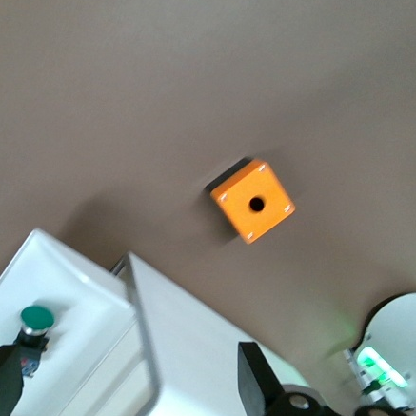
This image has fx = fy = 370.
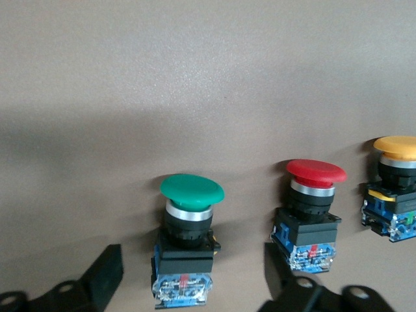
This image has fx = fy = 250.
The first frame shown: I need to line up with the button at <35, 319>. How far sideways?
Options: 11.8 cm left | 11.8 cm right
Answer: 11.8 cm left
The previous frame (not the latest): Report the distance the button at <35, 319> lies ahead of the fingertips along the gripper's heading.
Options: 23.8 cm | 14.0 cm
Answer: 23.8 cm
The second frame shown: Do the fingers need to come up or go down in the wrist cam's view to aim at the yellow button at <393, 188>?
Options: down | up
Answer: up
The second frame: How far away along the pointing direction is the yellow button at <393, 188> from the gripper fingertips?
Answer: 2.7 cm
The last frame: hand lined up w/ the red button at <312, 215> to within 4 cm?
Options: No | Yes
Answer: No
